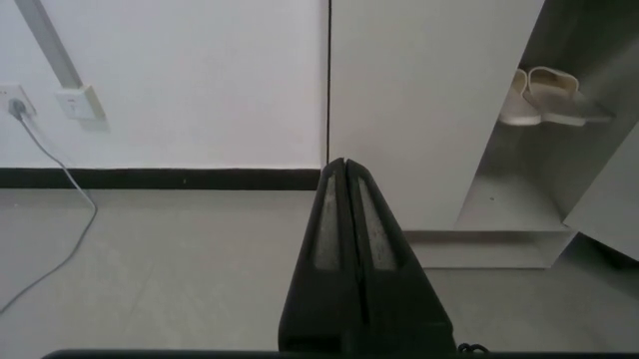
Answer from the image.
Does the point at (514, 133) or the point at (337, 81) sit farther from the camera?
The point at (514, 133)
Calculate the distance from the point at (560, 168) to the point at (250, 195). Use centimetres. A rough figure will do.
84 cm
Which is further off, the point at (95, 125) or the point at (489, 210)?
The point at (95, 125)
Would you say the point at (250, 195) sits under 70 cm away from the camera?
Nope
